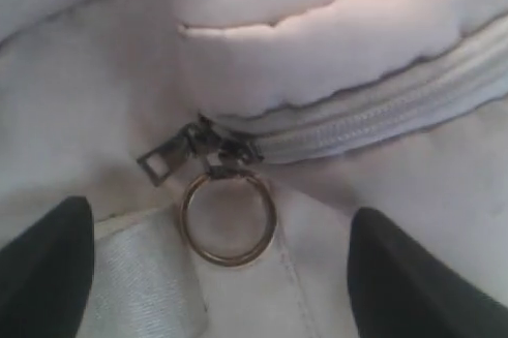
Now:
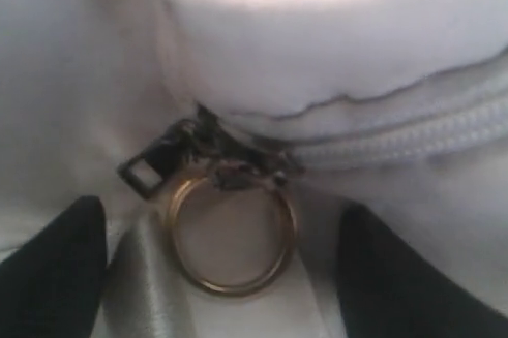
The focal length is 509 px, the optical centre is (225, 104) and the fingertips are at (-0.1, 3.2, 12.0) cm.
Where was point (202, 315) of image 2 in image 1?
[207, 281]
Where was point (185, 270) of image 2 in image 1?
[194, 244]
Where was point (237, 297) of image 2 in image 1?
[232, 266]
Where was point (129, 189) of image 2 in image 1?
[146, 177]
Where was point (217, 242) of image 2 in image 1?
[216, 220]
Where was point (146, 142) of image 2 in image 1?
[162, 140]
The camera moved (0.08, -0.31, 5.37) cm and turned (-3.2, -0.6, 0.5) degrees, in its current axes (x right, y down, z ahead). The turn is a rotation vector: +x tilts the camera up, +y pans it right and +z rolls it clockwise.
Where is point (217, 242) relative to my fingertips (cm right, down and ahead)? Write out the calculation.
Match in image 1: (216, 220)
Lens distortion: small
With the camera's turn undone = (216, 220) rotated by (3.2, 0.6, -0.5) degrees = (222, 190)
Shift in y = 190 − 242 = -52 px
Pixels from centre = 190 − 104 = 86 px
Depth = (focal length × move down − pixels from centre × move ahead) / shift = (509 × (-0.31) − 86 × 5.37) / (-52) = (-157.79 − 461.82) / (-52) = -619.61 / (-52) = 11.9 cm
Right of the camera = (x − centre x) × depth / focal length = (217 − 225) × 11.9 / 509 = -0.2 cm
Down from the camera = (y − centre y) × depth / focal length = (242 − 104) × 11.9 / 509 = 3.2 cm
Offset = (right, down, depth) − fingertips = (-0.2, 3.2, 11.9) − (-0.1, 3.2, 12.0) = (-0.1, 0.0, -0.1) cm
Is that point where the fingertips would close? yes
